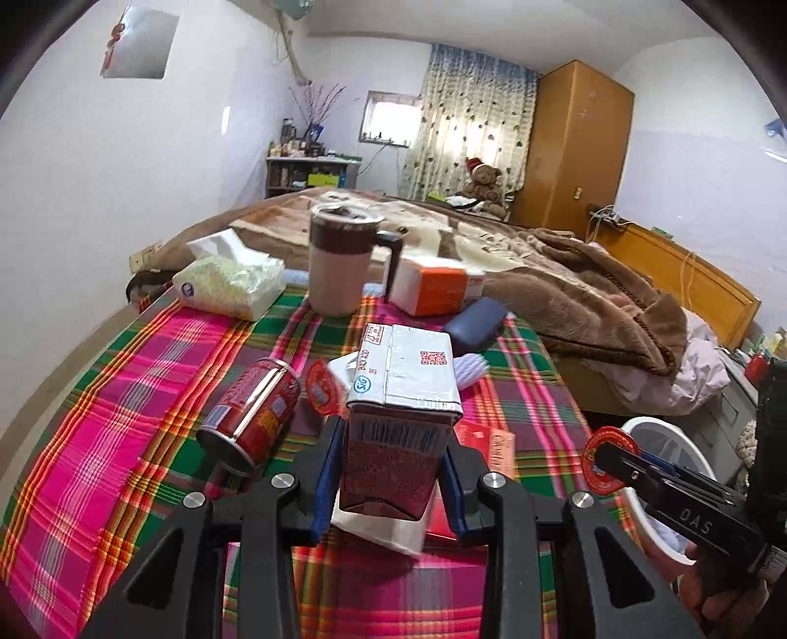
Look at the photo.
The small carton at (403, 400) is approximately 3 centimetres in width.
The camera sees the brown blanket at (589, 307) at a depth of 68 centimetres.
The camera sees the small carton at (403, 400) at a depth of 8 centimetres.
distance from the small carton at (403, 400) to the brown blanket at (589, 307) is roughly 80 centimetres
